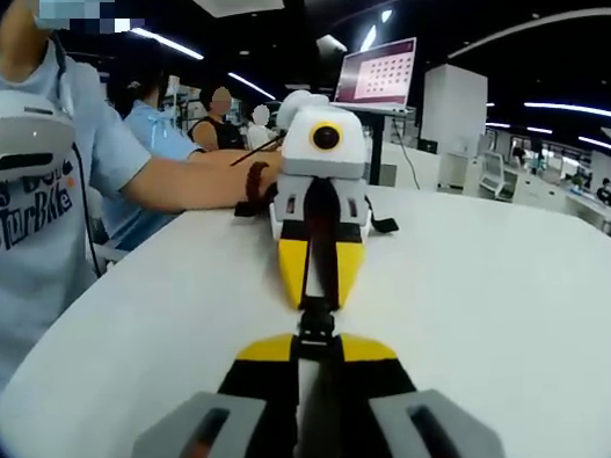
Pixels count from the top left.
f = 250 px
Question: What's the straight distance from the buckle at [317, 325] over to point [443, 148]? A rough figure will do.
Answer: roughly 4637 mm

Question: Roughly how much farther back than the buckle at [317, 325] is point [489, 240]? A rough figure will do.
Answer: roughly 135 mm

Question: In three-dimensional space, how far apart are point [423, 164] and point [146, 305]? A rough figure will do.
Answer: roughly 1912 mm

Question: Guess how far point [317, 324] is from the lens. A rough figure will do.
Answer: roughly 127 mm

